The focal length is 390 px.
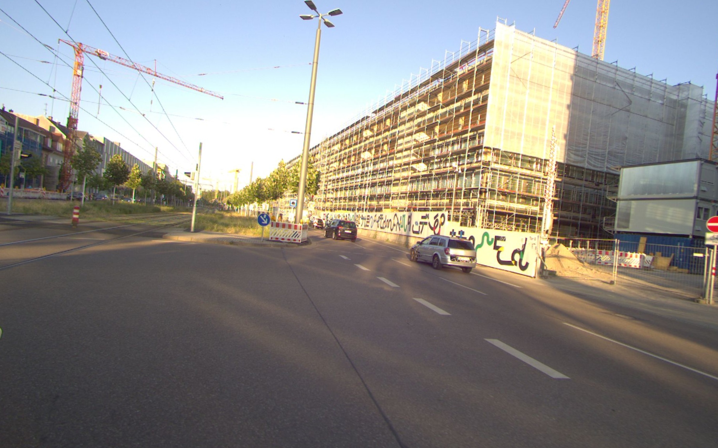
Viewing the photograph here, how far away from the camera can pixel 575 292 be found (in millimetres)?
14889

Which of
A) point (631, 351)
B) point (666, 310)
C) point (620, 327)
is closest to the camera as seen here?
point (631, 351)

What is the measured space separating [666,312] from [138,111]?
2378 centimetres

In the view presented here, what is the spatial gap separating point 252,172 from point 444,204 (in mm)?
37394

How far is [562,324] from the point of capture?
8.14m

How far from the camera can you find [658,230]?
3110 cm

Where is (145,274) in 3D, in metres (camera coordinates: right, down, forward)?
(-4.24, 0.97, 7.74)

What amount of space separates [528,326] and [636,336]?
250cm

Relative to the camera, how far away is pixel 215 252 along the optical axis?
12905 mm

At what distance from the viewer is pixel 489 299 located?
10101 mm

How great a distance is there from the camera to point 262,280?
8.79m

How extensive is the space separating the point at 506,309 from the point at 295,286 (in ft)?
15.9

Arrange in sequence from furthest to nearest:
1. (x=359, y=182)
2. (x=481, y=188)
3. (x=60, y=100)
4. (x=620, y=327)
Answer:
1. (x=359, y=182)
2. (x=481, y=188)
3. (x=60, y=100)
4. (x=620, y=327)

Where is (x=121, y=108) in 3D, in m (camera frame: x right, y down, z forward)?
(-11.82, -5.55, 19.57)

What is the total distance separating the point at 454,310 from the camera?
8.04 meters

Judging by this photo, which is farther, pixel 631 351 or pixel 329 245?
pixel 329 245

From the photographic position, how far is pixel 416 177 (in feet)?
169

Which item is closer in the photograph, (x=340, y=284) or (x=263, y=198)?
(x=340, y=284)

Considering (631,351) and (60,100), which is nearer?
(631,351)

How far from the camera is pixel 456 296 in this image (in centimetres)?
1007

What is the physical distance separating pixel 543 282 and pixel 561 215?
31087 millimetres

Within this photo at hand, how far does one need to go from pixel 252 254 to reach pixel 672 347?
38.8ft

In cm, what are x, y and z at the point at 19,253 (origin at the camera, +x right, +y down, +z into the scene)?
(-738, 62, 852)
